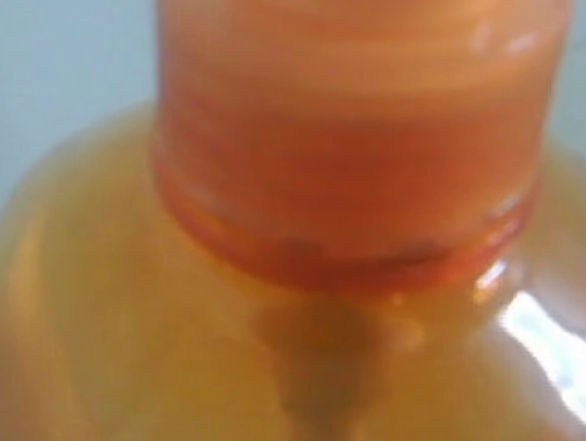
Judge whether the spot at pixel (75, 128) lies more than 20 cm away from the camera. yes
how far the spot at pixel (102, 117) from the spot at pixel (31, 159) Approximately 3.8 cm.
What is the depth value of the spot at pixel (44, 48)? Roughly 38.1 cm.
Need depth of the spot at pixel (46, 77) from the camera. 39.0 cm, roughly.
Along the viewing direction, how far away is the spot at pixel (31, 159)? Approximately 41.6 cm.
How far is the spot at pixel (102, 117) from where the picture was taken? It's about 41.2 cm away.
